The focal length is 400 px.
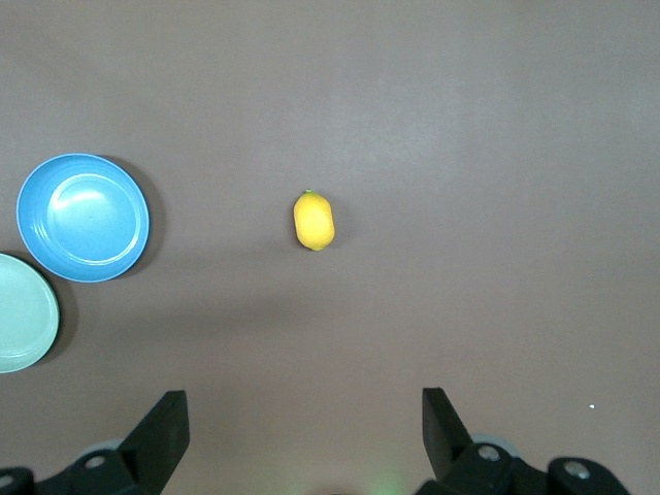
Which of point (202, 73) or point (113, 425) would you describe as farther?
point (113, 425)

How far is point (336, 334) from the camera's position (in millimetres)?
669

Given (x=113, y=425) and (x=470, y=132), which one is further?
(x=113, y=425)

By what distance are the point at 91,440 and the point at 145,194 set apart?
0.446 meters

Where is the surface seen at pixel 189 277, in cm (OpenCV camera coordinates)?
(-23.3, 4.7, 64.8)

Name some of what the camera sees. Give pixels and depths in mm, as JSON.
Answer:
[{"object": "blue plate", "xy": [84, 217], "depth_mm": 620}, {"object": "yellow lemon", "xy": [315, 221], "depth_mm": 576}, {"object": "pale green plate", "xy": [21, 312], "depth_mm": 642}]

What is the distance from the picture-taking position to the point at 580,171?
2.079 feet

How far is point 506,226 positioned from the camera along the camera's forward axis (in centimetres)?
64.5

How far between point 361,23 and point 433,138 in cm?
20.3

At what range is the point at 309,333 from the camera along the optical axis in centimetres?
66.8

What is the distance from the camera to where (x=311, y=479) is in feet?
2.336

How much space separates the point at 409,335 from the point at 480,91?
15.96 inches

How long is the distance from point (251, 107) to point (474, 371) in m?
0.570

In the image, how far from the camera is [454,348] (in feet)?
2.222

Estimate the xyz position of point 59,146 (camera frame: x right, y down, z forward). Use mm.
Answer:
(-422, -158, 611)

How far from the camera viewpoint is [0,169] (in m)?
0.614

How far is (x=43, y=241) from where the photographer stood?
2.026ft
